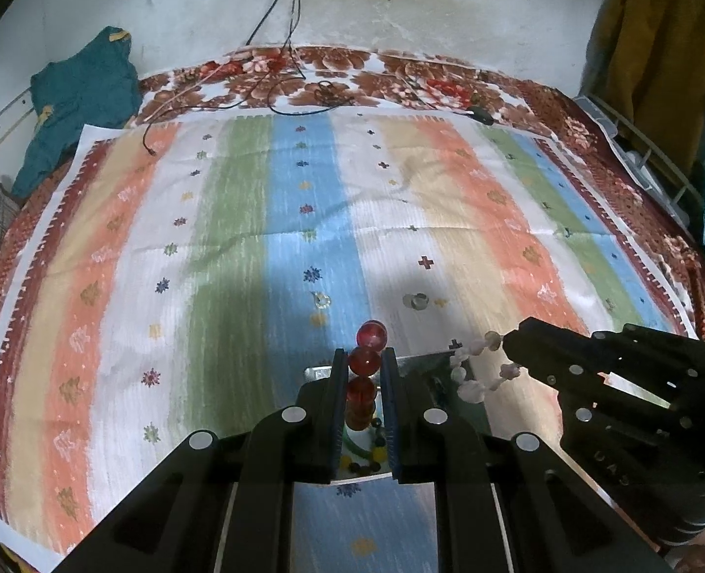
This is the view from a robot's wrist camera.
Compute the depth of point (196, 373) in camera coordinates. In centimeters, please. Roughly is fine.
I'd estimate 26 centimeters.
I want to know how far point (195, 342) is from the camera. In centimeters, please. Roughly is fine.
Close to 28 centimeters.
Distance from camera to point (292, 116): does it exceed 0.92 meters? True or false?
False
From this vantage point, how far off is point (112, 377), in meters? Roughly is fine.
It's 0.24 meters away.
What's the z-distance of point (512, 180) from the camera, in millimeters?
532 millimeters, roughly.
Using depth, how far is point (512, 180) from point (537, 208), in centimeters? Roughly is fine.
That's roughly 8 centimeters.
